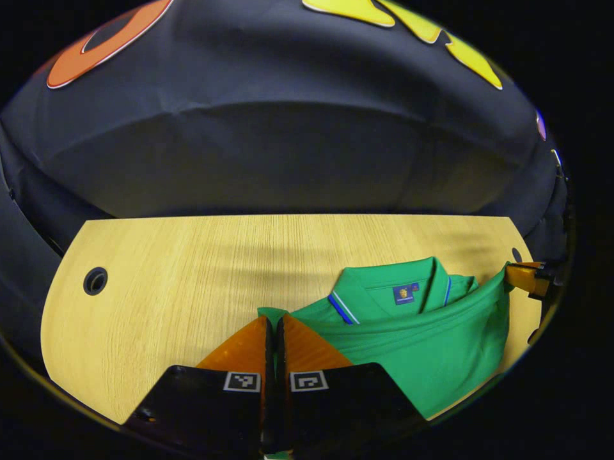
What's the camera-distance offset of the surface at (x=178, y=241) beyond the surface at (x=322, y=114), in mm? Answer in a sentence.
Measured from the camera, the surface at (x=178, y=241) sits behind the surface at (x=322, y=114) by 54 mm.
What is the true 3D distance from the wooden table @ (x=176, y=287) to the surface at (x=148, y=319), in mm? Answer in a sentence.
Measured in 3D, the distance from the wooden table @ (x=176, y=287) to the surface at (x=148, y=319) is 58 mm.
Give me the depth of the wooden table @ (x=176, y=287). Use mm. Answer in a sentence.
The photo places the wooden table @ (x=176, y=287) at a depth of 193 mm.
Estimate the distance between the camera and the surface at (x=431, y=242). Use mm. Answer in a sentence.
In this image, the depth of the surface at (x=431, y=242) is roughly 283 mm.
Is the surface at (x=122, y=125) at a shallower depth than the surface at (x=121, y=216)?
yes
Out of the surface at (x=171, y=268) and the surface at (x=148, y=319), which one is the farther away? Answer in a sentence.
As for the surface at (x=171, y=268) and the surface at (x=148, y=319), the farther away is the surface at (x=171, y=268).
